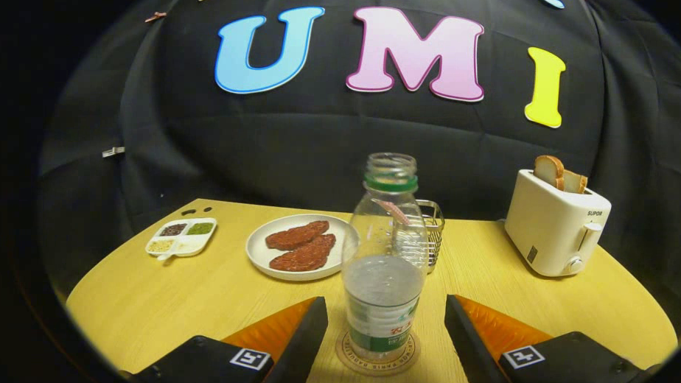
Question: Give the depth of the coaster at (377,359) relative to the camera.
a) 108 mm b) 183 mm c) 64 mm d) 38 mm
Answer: b) 183 mm

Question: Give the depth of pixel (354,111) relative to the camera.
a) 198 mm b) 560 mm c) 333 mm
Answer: b) 560 mm

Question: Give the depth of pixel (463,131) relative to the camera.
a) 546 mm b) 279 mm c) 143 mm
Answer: a) 546 mm

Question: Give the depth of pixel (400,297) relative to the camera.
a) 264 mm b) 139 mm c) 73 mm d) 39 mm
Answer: b) 139 mm

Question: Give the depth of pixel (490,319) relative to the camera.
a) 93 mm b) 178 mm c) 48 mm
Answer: a) 93 mm

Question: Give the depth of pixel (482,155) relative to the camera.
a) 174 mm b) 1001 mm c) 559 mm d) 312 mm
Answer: c) 559 mm

